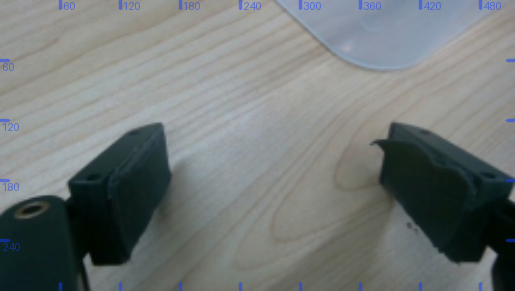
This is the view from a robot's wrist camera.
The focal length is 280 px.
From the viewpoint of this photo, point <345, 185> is 104 millimetres away.
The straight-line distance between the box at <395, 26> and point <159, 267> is 150 millimetres.
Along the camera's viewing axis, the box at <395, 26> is 136 millimetres out.
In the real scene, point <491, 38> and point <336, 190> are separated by 115 millimetres, point to point.
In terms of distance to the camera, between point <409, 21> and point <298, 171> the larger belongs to point <409, 21>.
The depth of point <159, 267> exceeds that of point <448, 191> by 27 millimetres.
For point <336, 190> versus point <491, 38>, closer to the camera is point <336, 190>.
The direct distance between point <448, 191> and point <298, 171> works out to 51 millimetres.
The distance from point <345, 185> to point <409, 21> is 94 millimetres.
